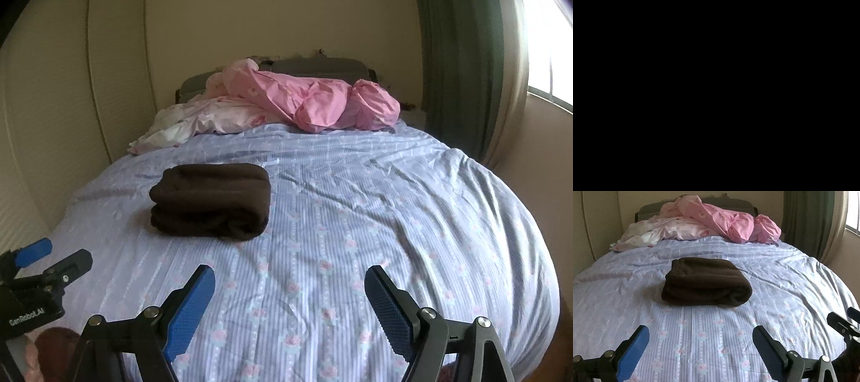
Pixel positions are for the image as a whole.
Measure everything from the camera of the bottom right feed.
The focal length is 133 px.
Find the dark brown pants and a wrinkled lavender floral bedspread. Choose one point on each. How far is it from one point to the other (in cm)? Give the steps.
Dark brown pants: at (706, 282), depth ≈ 36.4 cm
Wrinkled lavender floral bedspread: at (713, 359), depth ≈ 27.7 cm
Offset in the image plane ≈ 18.1 cm
Depth offset = 36.4 - 27.7 = 8.7 cm
Total distance = √(offset in the image plane² + depth offset²) = √(18.1² + 8.7²) = 20.1 cm
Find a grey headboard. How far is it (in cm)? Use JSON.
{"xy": [726, 201], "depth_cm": 170.4}
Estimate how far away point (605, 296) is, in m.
0.456
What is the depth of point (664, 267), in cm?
61.2
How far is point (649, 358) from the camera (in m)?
0.272
